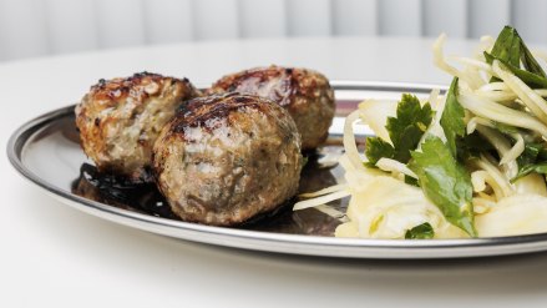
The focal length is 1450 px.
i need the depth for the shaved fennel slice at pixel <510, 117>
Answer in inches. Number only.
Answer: 19.9
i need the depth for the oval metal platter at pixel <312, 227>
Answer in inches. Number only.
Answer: 20.3
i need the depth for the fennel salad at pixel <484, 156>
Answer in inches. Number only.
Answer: 20.2
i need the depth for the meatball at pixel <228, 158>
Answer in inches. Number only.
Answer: 19.7
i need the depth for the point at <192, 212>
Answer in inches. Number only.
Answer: 20.0
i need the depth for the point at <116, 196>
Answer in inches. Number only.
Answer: 21.7
